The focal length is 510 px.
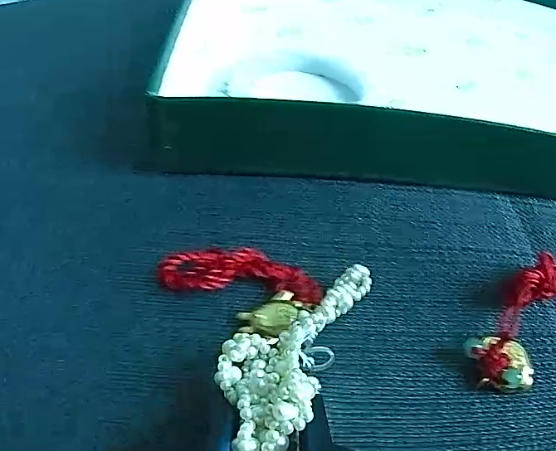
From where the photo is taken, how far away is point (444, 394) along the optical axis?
13.9 centimetres

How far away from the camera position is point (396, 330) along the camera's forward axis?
154mm

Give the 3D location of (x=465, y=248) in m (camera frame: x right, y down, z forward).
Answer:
(0.070, 0.007, 0.181)

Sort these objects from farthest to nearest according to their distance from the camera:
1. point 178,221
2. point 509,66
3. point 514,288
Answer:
point 509,66 → point 178,221 → point 514,288

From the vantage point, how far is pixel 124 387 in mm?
136

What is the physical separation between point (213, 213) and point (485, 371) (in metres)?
0.109

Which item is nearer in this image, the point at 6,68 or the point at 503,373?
the point at 503,373

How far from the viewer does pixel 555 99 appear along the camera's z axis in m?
0.275

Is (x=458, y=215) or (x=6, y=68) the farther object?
(x=6, y=68)

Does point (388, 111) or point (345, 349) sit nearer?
point (345, 349)

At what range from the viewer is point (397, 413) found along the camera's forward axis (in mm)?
135

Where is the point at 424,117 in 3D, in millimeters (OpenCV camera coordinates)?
(53, -40, 177)

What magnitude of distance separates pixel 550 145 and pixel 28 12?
36.1 centimetres

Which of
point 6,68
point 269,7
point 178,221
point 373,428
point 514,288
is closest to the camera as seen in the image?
point 373,428

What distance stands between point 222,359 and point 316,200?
87 millimetres

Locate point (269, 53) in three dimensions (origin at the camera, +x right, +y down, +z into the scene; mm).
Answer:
(-5, -97, 275)

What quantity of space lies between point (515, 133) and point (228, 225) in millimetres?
115

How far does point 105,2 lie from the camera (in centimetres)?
34.1

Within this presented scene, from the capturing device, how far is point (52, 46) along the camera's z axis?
0.288 metres

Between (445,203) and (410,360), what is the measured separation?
0.076 metres

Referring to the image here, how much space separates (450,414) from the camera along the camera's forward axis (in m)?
0.134

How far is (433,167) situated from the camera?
0.196 metres

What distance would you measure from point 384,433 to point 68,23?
323 mm
